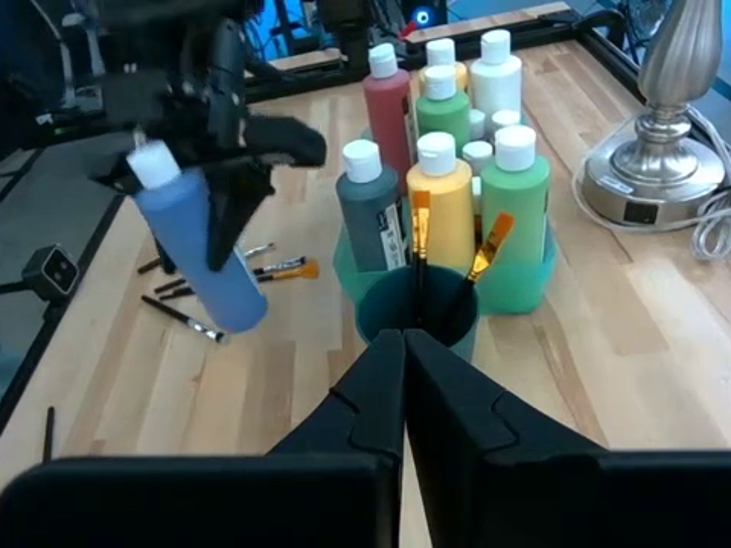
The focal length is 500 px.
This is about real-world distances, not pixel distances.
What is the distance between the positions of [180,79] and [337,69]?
59.5 cm

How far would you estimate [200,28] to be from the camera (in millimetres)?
349

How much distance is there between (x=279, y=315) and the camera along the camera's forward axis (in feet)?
1.609

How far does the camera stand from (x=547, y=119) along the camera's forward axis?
2.152 feet

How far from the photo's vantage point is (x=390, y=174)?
0.378 meters

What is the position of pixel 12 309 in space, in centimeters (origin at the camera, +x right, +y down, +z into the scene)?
(-142.8, 14.5, 197.7)

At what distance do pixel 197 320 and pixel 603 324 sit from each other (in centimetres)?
38.1

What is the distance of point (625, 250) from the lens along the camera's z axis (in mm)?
467

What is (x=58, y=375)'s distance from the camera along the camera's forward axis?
1.597 feet

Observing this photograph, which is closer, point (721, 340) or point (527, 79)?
point (721, 340)

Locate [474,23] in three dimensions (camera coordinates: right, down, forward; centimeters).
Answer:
(20.3, -46.8, 91.5)

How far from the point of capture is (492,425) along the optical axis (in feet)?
0.210

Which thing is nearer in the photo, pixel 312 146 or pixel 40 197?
pixel 312 146

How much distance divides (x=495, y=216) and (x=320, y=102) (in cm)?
53.9

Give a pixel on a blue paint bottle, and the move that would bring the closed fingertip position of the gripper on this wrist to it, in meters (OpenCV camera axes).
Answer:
(200, 244), offset (-0.130, -0.039, 0.247)

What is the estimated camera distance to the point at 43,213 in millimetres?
2486

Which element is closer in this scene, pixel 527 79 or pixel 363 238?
pixel 363 238

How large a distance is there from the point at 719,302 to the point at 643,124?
18.0 centimetres
